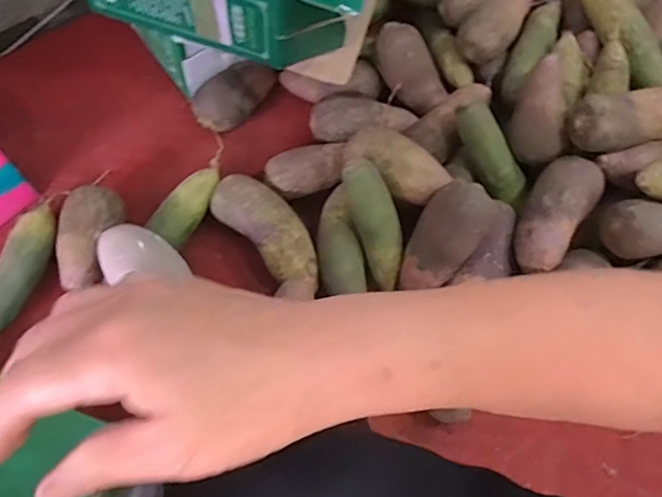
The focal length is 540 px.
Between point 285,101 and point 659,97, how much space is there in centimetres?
52.0

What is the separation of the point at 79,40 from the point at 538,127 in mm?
742

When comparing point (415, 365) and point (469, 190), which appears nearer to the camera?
point (415, 365)

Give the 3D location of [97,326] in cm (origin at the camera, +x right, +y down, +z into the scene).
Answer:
(-7.7, 2.6, 17.9)

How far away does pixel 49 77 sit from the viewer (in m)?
0.88

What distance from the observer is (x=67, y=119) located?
846mm

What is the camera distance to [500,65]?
815 mm

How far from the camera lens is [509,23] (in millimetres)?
765

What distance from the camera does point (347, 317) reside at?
200 mm

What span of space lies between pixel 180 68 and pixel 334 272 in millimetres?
399

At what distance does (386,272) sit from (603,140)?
31.5 cm

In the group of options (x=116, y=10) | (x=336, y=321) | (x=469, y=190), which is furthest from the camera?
(x=116, y=10)

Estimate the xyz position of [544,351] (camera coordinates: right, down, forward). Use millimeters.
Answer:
(83, 40, 211)

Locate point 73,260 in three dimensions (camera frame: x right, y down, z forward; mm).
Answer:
(-326, 16, 683)

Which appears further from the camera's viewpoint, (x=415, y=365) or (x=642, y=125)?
(x=642, y=125)

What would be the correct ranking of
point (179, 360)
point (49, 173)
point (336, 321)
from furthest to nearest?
point (49, 173)
point (336, 321)
point (179, 360)

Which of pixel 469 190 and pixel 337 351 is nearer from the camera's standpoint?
pixel 337 351

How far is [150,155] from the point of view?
0.82 m

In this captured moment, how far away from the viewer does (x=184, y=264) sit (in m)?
0.71

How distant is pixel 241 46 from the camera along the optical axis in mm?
707

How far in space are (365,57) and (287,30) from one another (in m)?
0.18

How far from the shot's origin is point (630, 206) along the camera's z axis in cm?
66.0

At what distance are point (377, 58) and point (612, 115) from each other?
33.2 centimetres
